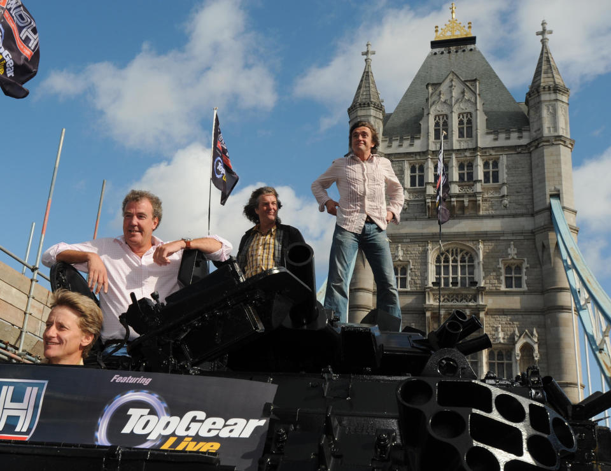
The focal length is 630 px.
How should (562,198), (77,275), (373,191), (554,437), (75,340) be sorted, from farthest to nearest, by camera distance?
(562,198)
(373,191)
(77,275)
(75,340)
(554,437)

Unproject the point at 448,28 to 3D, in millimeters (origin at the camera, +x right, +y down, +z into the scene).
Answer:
(9957, -14393, 44000)

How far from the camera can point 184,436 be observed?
2504mm

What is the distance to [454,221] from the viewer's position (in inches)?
1427

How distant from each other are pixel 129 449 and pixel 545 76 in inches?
1555

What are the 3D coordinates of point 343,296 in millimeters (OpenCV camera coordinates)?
(353, 572, 5879)

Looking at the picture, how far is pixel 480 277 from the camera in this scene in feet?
113

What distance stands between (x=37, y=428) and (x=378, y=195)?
164 inches

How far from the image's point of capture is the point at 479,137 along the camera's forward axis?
37.8 m

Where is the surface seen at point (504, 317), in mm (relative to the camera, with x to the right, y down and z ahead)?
(10592, 4356, 33625)

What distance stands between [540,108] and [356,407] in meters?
37.0

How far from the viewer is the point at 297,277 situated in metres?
3.24

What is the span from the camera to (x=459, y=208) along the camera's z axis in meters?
36.4

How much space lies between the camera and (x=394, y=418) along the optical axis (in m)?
3.02

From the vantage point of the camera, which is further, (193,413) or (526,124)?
(526,124)

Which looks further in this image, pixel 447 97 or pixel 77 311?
pixel 447 97

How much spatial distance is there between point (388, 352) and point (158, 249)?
1.58 metres

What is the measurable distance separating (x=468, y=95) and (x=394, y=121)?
4.84 meters

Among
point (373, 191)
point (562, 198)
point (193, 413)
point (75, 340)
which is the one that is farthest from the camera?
point (562, 198)

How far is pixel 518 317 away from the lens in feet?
110

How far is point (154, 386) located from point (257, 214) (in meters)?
2.73

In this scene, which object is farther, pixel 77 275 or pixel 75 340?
pixel 77 275

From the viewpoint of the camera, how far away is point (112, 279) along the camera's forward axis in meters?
3.88
